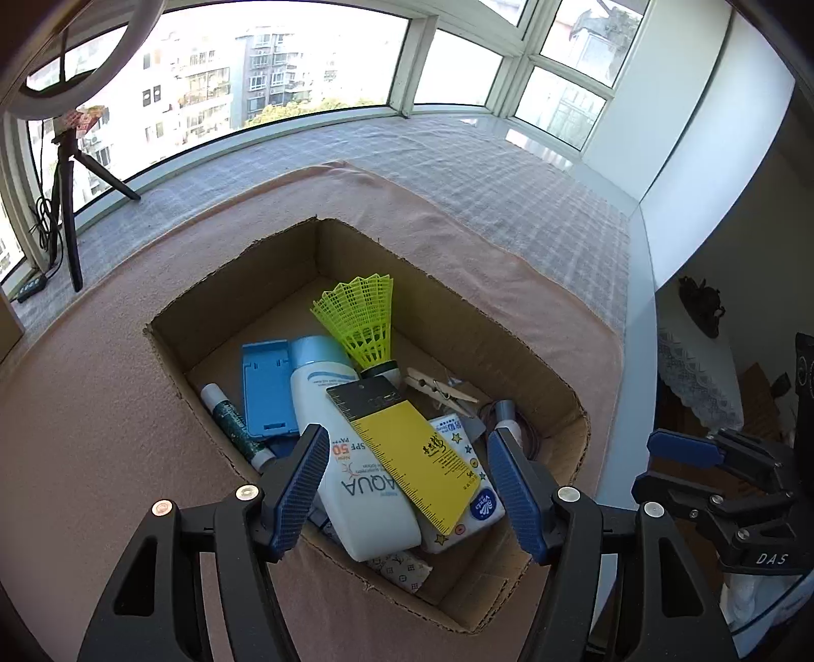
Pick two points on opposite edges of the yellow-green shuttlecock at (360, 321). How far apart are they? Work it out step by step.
Actual size: about 5.0 cm
Edges: (319, 320), (390, 322)
Size in the image = sqrt((390 - 319)^2 + (322 - 320)^2) = 71 px
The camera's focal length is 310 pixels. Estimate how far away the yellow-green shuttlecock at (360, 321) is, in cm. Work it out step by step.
Distance from the camera = focal length * actual size / size in the image = 310 * 5.0 / 71 = 21.8 cm
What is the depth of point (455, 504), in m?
0.147
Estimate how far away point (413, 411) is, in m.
0.190
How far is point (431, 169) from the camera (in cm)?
50.1
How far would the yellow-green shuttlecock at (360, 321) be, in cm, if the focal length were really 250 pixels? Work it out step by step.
Distance from the camera = focal length * actual size / size in the image = 250 * 5.0 / 71 = 17.6 cm
